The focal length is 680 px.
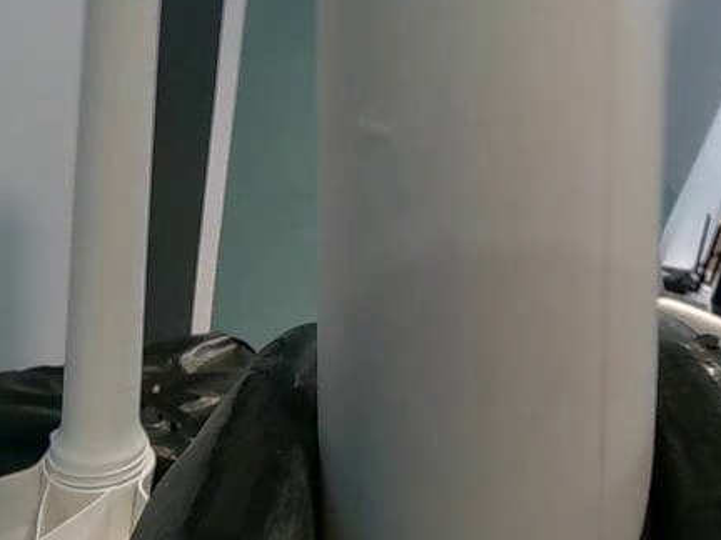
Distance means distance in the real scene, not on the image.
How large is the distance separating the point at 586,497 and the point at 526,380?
0.012 meters

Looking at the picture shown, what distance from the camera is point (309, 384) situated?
0.073 metres

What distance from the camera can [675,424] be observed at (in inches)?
2.44

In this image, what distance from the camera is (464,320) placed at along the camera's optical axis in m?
0.058

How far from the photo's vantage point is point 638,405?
0.062m

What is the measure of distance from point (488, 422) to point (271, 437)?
0.067ft

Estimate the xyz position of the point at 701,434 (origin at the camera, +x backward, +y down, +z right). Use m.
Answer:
(-0.059, 0.015, 0.030)

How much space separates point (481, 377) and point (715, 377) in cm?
2.5

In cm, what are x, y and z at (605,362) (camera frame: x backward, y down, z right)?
(-6.0, 0.8, 2.2)

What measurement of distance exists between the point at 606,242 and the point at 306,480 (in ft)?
0.118

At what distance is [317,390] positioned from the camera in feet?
0.233

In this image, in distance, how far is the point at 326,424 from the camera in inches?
2.69

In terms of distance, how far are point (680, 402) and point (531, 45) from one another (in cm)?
3.6

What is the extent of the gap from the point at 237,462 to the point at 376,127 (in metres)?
0.033

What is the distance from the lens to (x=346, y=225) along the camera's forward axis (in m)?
0.065

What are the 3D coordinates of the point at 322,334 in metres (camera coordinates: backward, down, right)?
(-0.070, 0.007, -0.004)

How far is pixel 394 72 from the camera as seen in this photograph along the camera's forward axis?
60mm

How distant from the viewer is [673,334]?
0.072 meters
